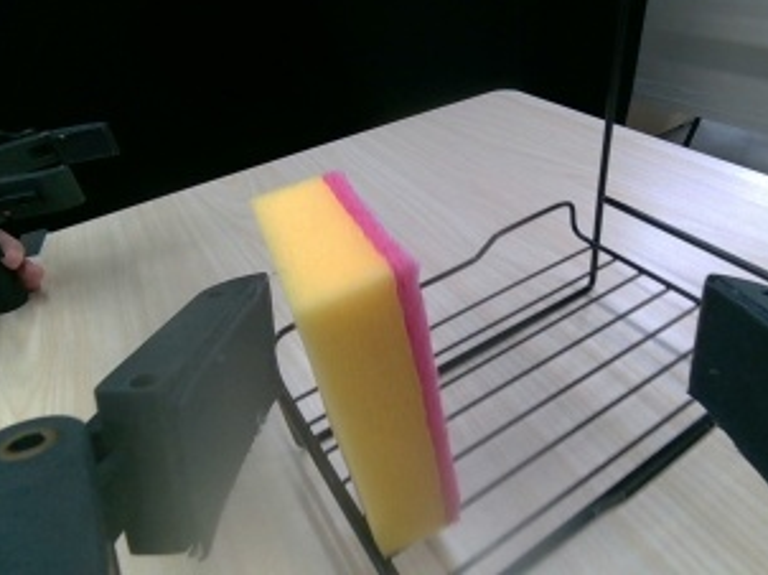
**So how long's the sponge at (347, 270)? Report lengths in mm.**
Roughly 119mm.

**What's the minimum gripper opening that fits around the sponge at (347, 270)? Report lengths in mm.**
Around 30mm, I'd say.

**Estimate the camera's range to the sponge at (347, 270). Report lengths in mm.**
It's roughly 132mm from the lens.

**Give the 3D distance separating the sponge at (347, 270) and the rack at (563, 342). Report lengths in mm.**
Just about 202mm.

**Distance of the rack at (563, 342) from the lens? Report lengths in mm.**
It's roughly 307mm from the lens.

